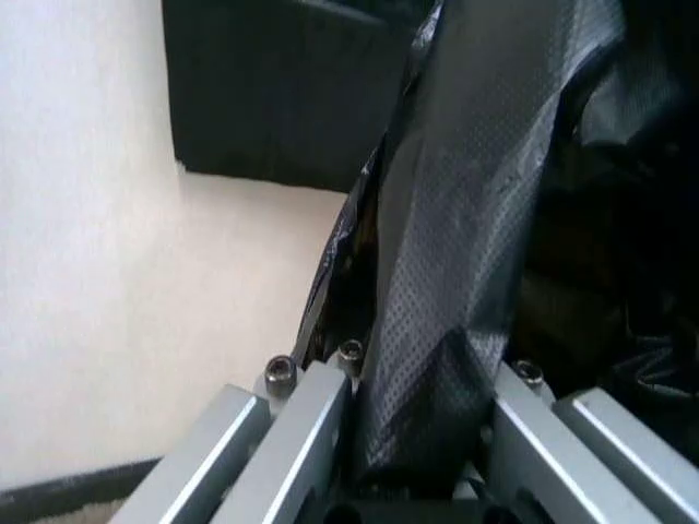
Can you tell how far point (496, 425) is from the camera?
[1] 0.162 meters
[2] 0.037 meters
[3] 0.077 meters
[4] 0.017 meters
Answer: 3
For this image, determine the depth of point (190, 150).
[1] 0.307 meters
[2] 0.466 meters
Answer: 1
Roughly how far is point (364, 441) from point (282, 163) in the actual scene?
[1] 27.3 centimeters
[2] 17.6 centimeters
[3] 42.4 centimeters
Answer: 1
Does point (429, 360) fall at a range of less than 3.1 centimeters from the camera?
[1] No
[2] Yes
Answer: 1
